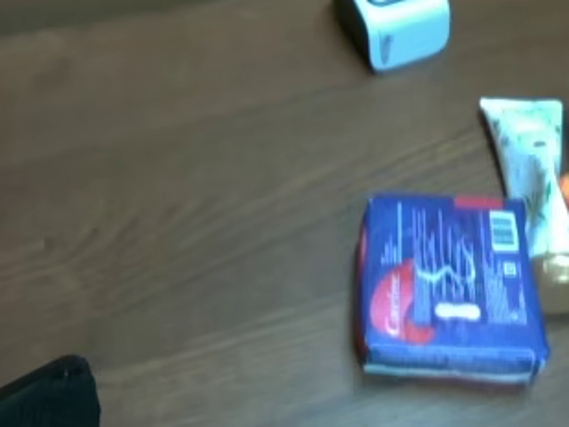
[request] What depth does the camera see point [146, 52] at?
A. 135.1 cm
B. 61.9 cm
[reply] B
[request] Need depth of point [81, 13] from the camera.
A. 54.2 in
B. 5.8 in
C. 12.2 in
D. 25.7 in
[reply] D
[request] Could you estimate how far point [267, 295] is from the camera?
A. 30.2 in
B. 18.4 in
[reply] B
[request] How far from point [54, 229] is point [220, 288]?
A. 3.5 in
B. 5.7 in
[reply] B
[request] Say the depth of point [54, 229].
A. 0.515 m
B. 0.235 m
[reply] A
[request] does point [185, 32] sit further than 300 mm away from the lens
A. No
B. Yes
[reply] B
